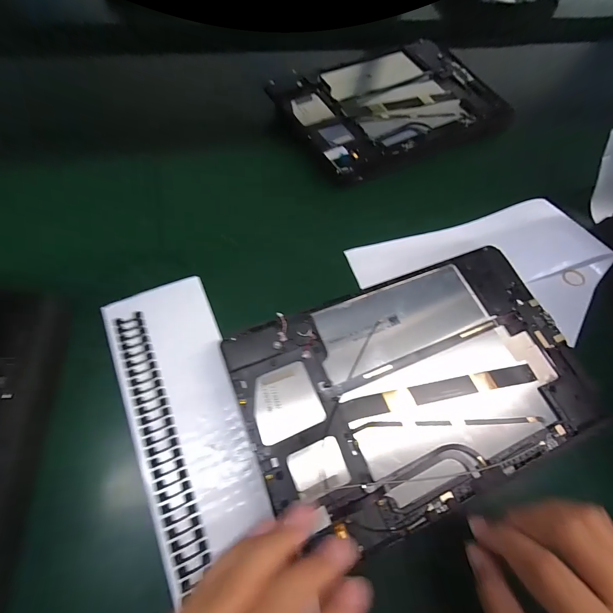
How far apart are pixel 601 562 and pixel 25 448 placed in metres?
0.303

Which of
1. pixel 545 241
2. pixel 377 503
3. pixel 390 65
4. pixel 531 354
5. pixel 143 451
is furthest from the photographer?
pixel 390 65

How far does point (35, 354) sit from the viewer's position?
0.209m

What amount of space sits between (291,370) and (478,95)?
0.391 metres

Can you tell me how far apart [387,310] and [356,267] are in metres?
0.059

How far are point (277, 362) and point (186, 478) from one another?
3.71 inches

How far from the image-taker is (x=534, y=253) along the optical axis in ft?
0.967

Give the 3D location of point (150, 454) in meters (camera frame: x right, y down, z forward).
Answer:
(-0.103, 0.097, 0.211)

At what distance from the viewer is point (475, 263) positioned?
0.266m

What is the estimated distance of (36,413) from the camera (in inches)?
8.12

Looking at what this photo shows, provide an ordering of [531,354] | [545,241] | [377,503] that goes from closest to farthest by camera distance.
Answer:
[377,503], [531,354], [545,241]

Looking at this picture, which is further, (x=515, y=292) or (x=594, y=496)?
(x=594, y=496)

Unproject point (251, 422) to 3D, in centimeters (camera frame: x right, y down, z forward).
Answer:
(-3.5, 7.4, 20.4)

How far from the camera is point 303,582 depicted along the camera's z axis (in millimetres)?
131

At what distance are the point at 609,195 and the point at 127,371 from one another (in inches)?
18.08

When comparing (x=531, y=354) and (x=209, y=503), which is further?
(x=531, y=354)

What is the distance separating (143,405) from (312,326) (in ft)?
0.426

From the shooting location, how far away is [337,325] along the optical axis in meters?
0.233

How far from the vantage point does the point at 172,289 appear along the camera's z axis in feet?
0.847

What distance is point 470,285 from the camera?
0.848 feet

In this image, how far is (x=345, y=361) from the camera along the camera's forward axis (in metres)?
0.223

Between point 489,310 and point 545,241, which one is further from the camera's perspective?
point 545,241

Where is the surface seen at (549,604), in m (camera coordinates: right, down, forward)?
(0.103, 0.126, 0.136)
